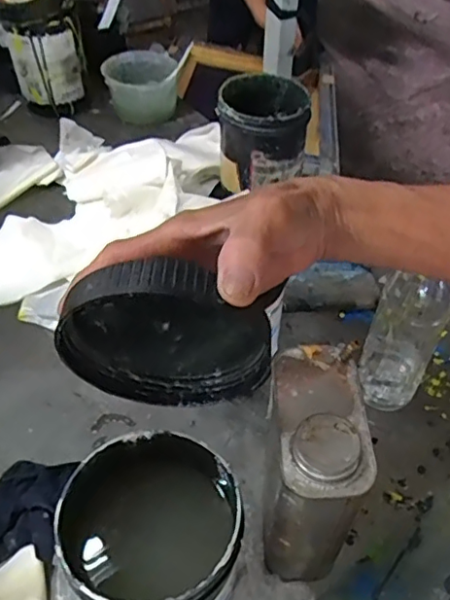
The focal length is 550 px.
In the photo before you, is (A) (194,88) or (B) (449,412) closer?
(B) (449,412)

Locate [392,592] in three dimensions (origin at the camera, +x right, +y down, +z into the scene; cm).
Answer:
(13.4, 23.5, 42.2)

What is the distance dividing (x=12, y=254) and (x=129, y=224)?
137 mm

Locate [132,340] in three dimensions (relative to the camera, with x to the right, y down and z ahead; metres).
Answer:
(-0.051, 0.023, 0.315)

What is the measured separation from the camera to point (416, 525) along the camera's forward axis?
455 mm

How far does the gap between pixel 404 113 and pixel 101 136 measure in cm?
175.7

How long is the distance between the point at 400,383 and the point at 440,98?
202.9 cm

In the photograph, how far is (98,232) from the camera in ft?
2.20

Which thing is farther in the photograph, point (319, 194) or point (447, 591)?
point (447, 591)

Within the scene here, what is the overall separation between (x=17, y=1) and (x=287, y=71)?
1.188 ft

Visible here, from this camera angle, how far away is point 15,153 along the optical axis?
0.81 meters

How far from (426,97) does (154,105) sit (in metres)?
1.72

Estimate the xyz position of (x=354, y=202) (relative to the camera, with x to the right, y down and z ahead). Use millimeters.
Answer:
(78, -58, 331)

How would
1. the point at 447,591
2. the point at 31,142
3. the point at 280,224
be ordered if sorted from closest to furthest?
1. the point at 280,224
2. the point at 447,591
3. the point at 31,142

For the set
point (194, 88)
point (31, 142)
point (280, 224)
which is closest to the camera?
point (280, 224)

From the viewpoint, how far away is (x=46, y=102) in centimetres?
85.3

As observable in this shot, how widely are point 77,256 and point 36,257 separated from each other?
0.05 metres

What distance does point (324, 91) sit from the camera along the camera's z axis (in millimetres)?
1230

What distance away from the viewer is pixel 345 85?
2.48 m

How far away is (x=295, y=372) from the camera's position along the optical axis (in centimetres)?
37.2

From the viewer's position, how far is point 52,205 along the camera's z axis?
0.73m

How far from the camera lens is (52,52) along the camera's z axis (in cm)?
80.7

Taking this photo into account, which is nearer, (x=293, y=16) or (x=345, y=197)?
(x=345, y=197)
